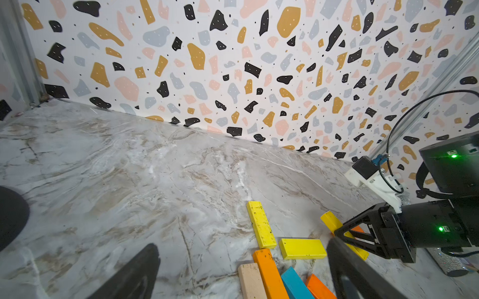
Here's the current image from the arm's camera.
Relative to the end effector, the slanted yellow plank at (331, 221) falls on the right.
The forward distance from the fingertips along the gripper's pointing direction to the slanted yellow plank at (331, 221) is 0.18 m.
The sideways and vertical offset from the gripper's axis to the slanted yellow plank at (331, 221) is 0.19 m right and 0.18 m down.
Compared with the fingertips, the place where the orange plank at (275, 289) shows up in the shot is lower.
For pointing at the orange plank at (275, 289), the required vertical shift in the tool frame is down.
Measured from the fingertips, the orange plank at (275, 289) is 0.20 m away.
